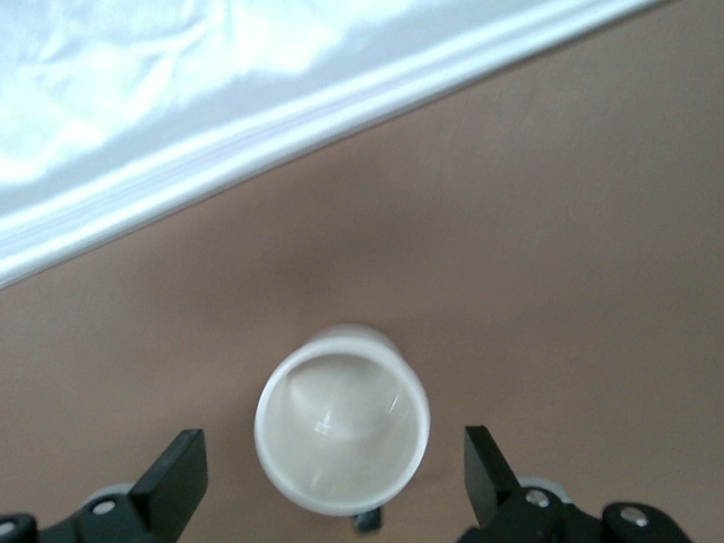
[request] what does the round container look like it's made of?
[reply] it looks like glossy white ceramic.
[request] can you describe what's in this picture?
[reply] a white mug seen from above sits on a plain brown surface between two black gripper fingers, with a shiny, wrinkled whitish material across the top left corner.
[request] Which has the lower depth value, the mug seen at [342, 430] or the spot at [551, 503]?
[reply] When the mug seen at [342, 430] and the spot at [551, 503] are compared by distance to the camera, the closer is the spot at [551, 503].
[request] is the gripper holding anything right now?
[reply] no, its jaws are open and not gripping anything.
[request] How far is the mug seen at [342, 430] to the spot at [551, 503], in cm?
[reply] In the real scene, the mug seen at [342, 430] and the spot at [551, 503] are separated by 22.0 cm, point to point.
